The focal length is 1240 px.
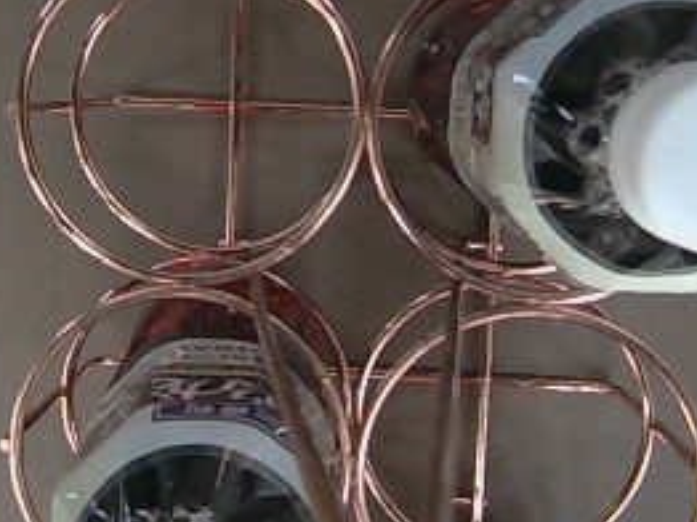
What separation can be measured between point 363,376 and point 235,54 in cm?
11.6

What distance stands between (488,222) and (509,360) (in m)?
0.05

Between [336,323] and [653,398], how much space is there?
0.352 ft

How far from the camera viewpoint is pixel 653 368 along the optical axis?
1.372 ft

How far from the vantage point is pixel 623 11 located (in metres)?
0.23

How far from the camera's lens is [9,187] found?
1.383 ft

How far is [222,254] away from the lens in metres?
0.40

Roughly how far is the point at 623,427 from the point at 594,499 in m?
0.03

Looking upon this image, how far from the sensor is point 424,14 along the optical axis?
39.1 cm

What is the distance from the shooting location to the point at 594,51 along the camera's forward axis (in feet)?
0.74

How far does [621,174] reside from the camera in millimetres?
205

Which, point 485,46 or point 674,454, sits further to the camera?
point 674,454

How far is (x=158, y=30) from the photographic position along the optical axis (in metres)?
0.41

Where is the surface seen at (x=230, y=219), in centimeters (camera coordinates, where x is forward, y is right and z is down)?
(41.7, -4.0, -1.4)

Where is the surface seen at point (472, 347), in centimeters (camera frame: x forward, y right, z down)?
(42.0, 4.1, 2.9)

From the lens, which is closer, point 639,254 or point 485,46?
point 639,254

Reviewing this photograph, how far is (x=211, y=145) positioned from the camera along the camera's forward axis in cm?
41.6

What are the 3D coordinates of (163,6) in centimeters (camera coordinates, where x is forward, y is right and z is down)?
(41.0, -6.2, -8.5)

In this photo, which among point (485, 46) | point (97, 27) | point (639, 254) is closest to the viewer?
point (639, 254)

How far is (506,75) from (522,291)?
17.5cm

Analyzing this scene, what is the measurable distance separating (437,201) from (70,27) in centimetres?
13.7

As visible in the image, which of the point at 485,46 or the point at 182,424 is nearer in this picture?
the point at 182,424

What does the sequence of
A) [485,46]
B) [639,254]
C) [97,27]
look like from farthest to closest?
[97,27] → [485,46] → [639,254]
